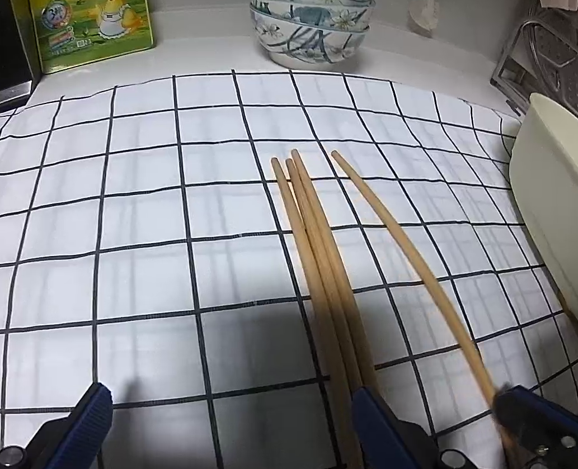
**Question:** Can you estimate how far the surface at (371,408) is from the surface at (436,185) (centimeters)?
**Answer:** About 19.0 cm.

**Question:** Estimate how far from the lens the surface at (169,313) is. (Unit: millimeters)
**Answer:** About 142 mm.

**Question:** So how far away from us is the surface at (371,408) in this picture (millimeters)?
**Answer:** About 95 mm.

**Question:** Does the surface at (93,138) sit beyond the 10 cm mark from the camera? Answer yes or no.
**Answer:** Yes.

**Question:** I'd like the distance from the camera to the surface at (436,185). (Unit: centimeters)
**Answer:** About 23.9 cm.

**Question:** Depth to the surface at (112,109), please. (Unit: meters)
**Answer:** About 0.220 m.

